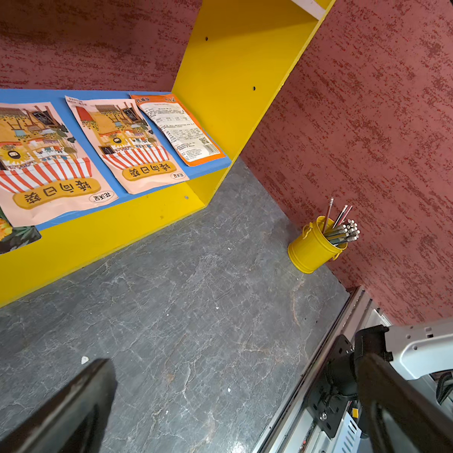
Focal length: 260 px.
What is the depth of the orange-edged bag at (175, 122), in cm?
50.8
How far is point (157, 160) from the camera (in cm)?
39.9
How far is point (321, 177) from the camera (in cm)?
74.4
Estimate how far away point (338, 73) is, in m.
0.644
